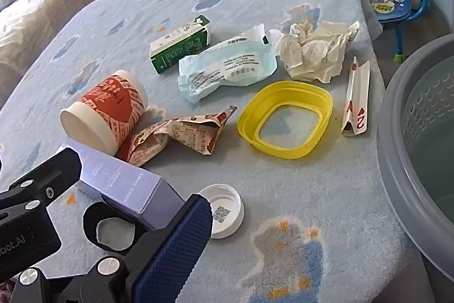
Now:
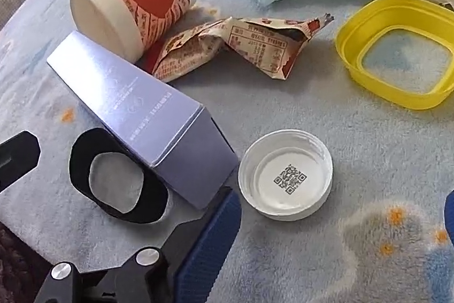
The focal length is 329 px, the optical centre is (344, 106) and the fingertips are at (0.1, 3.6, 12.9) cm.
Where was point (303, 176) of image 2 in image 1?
[228, 211]
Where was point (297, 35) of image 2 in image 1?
[213, 124]
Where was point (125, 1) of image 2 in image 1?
[100, 114]
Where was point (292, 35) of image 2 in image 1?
[211, 125]
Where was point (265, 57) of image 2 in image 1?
[196, 142]
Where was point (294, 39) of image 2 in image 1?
[213, 127]
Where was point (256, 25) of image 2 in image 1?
[187, 122]
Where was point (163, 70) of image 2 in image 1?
[134, 158]
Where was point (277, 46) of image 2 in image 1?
[202, 134]
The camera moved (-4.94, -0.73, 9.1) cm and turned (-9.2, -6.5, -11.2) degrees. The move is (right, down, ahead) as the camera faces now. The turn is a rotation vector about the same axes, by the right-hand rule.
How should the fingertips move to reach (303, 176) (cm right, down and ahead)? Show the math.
Match in image 1: (228, 211)
Lens distortion: too large to triangulate
Estimated depth ≈ 14.2 cm
Right of the camera = (x - centre x) * depth / focal length = (303 - 344) * 14.2 / 329 = -1.8 cm
Down from the camera = (y - centre y) * depth / focal length = (176 - 106) * 14.2 / 329 = 3.0 cm
From the fingertips = (right, down, depth) - fingertips = (-1.8, 3.0, 14.2) - (0.1, 3.6, 12.9) = (-1.9, -0.6, 1.3) cm
Between the fingers? maybe
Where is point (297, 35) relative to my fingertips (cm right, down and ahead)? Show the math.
Match in image 1: (213, 124)
Lens distortion: too large to triangulate
Estimated depth ≈ 16.9 cm
Right of the camera ≈ -2.5 cm
Down from the camera ≈ -3.8 cm
From the fingertips = (right, down, depth) - fingertips = (-2.5, -3.8, 16.9) - (0.1, 3.6, 12.9) = (-2.6, -7.4, 4.0) cm
Between the fingers? no
